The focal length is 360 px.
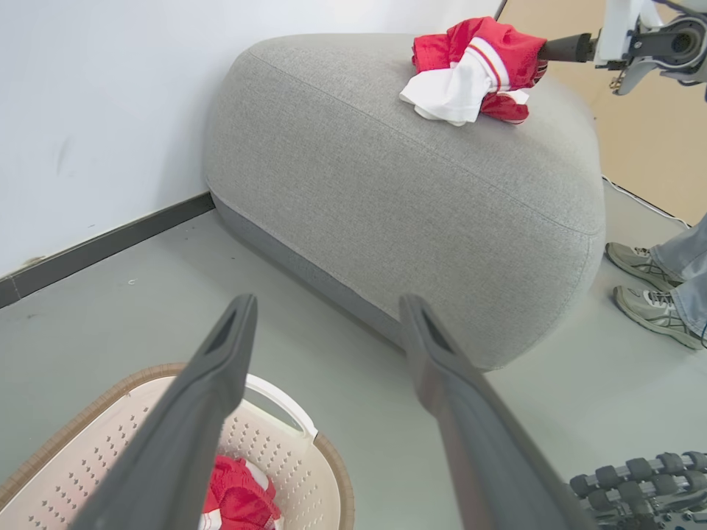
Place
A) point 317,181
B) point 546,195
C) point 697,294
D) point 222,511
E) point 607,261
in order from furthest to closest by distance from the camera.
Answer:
point 607,261, point 697,294, point 317,181, point 546,195, point 222,511

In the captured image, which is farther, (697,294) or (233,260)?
(697,294)

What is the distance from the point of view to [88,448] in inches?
10.77

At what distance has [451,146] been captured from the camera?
40.6 centimetres

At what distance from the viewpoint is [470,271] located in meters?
0.420

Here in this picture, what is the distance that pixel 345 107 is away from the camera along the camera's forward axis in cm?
42.3

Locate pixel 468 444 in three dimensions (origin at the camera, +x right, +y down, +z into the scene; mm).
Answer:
(21, 33, 69)

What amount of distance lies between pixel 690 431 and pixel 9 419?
110.8 centimetres

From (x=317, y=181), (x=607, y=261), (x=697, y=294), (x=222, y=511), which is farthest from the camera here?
(x=607, y=261)

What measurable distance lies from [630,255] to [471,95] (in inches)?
39.73

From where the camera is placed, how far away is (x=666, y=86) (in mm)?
1458

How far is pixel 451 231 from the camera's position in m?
0.411

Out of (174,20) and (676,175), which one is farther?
(676,175)

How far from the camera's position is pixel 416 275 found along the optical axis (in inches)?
17.84

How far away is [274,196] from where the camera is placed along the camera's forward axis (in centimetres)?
50.1

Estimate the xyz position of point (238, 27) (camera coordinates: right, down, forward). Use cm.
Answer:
(-16.4, -34.1, 49.4)

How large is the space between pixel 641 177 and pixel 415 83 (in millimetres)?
1745

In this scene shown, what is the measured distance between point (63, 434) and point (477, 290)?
40.5 cm

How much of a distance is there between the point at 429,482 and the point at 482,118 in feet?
1.527

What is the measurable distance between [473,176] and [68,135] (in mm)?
460

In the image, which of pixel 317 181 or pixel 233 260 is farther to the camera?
pixel 233 260

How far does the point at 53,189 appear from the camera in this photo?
0.411 metres

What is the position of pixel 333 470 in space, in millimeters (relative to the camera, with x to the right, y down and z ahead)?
(-16, 170, 302)
